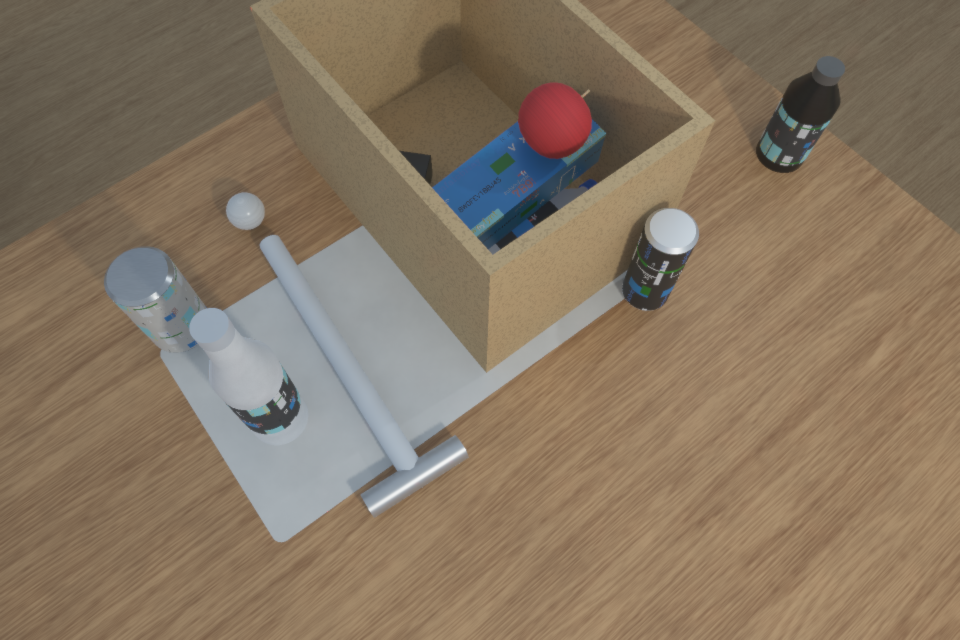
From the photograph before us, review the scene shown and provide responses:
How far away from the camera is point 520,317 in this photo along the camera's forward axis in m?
0.744

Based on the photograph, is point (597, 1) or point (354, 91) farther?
point (597, 1)

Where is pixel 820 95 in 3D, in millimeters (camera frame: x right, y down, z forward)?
(371, -244, 819)

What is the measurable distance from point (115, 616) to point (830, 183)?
3.003ft

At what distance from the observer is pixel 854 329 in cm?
83.6

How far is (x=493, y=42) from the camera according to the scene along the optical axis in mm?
898

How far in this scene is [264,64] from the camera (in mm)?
1854

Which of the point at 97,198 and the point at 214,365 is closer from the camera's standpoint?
the point at 214,365

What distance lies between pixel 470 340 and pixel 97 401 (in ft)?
1.313

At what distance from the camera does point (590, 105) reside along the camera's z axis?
80.6 centimetres

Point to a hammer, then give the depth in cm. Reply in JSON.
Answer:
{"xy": [363, 393], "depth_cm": 77.4}

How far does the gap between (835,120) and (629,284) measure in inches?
49.82

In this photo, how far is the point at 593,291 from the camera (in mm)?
842

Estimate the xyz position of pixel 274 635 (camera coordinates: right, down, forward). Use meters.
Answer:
(-0.191, 0.294, 0.700)

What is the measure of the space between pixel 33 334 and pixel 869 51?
6.345 ft

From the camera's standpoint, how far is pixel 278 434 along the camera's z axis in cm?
74.6

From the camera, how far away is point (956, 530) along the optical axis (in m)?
0.744

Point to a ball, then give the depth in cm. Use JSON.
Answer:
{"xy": [245, 211], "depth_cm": 85.2}

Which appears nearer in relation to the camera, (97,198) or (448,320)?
(448,320)
